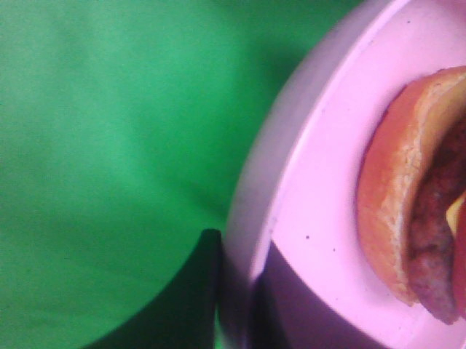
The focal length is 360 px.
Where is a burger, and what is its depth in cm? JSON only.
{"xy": [408, 211], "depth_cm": 13.9}
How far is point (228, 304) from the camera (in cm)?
9.4
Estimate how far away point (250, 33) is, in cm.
21.0
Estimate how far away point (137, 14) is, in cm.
17.4
